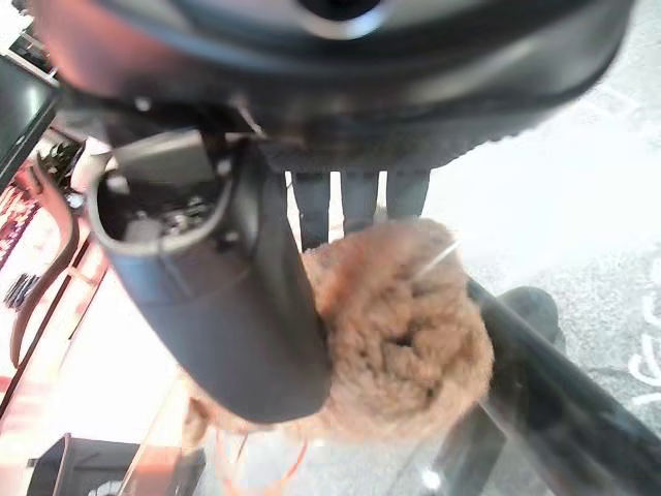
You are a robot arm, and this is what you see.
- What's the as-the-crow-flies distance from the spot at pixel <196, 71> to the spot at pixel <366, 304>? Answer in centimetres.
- Going straight from the spot at pixel <196, 71> to the spot at pixel <366, 304> covers 6 cm.
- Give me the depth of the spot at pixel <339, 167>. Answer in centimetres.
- The z-distance from the camera to the spot at pixel <339, 167> is 7 cm.
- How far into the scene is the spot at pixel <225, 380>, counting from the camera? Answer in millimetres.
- Along the camera's viewing axis, the spot at pixel <225, 380> is 69 mm out.
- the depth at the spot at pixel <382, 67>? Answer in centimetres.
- From where the picture was taken, the spot at pixel <382, 67> is about 4 cm away.
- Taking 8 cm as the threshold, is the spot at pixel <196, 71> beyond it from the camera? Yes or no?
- No.
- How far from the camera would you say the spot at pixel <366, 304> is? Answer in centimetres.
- Relative to the camera, the spot at pixel <366, 304> sits at a depth of 8 cm.
